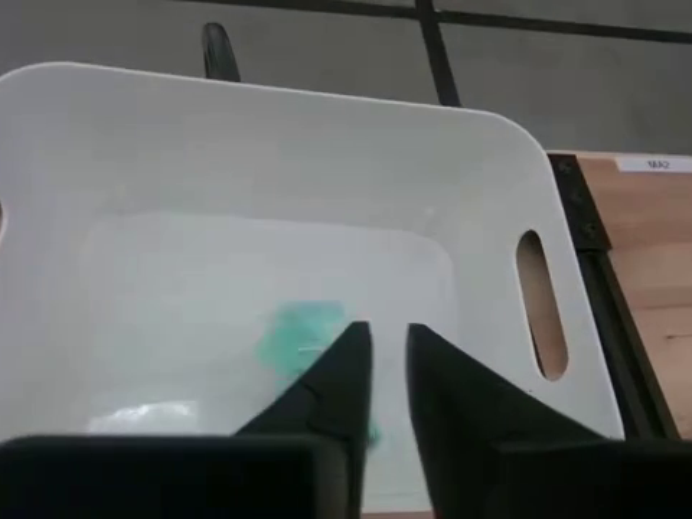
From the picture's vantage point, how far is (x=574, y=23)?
186.5cm

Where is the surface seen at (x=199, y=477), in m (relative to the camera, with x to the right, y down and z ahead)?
(-0.011, 0.016, 0.035)

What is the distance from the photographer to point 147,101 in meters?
0.17

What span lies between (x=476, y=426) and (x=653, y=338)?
0.751 feet

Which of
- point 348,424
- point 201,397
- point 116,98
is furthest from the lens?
point 201,397

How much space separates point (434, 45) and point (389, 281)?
1632 mm

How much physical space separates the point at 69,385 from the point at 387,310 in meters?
0.13

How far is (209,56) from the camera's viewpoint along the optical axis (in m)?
0.23

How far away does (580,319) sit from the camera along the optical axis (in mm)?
156

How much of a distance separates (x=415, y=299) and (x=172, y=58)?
1457 mm

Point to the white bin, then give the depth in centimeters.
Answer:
(242, 159), 19.3 centimeters

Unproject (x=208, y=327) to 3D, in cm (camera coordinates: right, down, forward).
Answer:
(-5.9, 2.9, 20.1)

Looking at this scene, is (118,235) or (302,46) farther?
(302,46)

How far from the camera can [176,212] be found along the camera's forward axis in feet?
0.72

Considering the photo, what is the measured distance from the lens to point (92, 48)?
4.518 feet

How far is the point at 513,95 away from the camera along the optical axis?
158.7cm

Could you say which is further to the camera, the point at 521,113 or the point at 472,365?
the point at 521,113

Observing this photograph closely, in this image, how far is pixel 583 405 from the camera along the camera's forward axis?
0.14 m
